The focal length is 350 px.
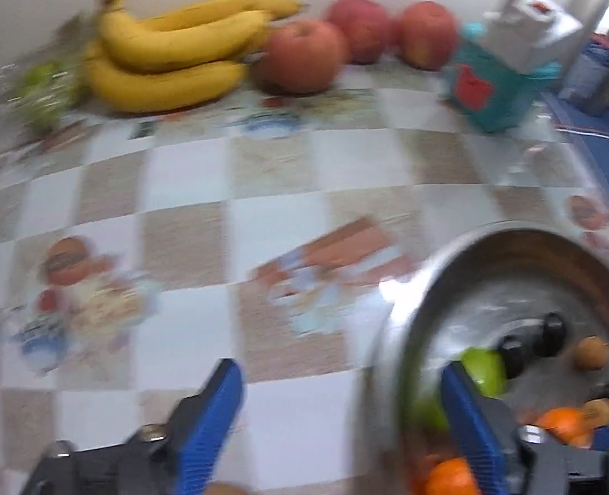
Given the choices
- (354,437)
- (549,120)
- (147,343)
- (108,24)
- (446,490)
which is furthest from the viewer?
(549,120)

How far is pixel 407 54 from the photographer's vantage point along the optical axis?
12.70 inches

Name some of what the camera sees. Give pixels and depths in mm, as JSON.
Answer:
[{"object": "steel bowl", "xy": [579, 288], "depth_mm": 203}, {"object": "bananas", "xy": [173, 54], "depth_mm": 250}]

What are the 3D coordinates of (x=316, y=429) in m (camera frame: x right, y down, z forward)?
(0.005, 0.101, 0.174)

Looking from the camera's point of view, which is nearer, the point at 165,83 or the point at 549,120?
the point at 165,83

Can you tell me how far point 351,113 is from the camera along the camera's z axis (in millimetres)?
286

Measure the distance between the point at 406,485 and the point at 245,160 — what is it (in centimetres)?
23.7

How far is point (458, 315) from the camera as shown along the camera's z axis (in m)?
0.203

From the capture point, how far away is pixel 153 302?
0.677 feet

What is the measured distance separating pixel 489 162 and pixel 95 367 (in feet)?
1.131

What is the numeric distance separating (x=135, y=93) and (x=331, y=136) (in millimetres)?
182

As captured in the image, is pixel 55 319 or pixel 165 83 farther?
pixel 165 83

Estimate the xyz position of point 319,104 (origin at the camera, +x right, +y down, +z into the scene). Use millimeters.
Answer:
(11, -127, 291)

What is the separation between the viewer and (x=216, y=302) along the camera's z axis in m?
0.208

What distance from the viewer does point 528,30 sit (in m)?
0.174

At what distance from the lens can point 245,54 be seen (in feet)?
0.969

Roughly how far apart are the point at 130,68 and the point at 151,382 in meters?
0.270

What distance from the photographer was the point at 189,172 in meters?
0.252
